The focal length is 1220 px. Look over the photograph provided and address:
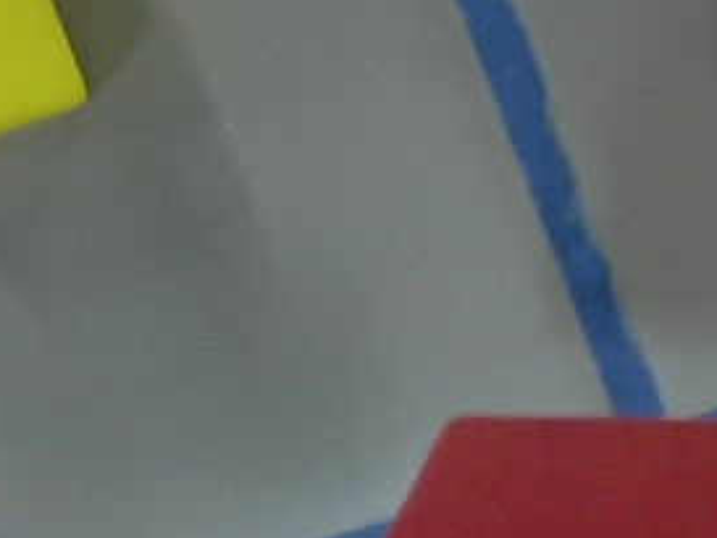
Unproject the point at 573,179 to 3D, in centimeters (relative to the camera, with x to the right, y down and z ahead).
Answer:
(4.1, -1.7, 22.8)

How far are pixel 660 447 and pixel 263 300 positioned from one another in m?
0.10

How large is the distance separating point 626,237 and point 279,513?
0.09 m

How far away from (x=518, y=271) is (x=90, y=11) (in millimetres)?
95

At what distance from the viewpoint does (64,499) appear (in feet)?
0.89

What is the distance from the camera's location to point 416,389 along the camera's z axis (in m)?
0.25

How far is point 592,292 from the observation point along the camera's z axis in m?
0.23

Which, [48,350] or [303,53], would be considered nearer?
[303,53]

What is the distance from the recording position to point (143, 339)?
25.6cm

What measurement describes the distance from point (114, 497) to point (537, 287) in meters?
0.10

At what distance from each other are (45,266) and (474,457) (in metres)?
0.12

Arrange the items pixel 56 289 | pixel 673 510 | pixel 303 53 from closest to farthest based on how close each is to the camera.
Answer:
pixel 673 510, pixel 303 53, pixel 56 289

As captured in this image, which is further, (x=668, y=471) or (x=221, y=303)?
(x=221, y=303)

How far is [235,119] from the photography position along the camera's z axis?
240mm

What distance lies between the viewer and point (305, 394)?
252mm

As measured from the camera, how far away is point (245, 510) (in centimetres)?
26.2

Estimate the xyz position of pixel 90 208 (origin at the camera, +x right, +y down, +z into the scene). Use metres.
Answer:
(-0.053, -0.012, 0.251)

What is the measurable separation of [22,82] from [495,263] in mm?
91

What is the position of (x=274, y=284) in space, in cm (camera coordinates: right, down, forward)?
(-1.7, 0.3, 24.7)

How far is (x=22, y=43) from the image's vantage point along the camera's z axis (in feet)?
0.73

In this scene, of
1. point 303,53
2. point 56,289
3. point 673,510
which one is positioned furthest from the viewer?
point 56,289

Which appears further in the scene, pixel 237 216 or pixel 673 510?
pixel 237 216

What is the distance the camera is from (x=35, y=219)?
25.4 centimetres
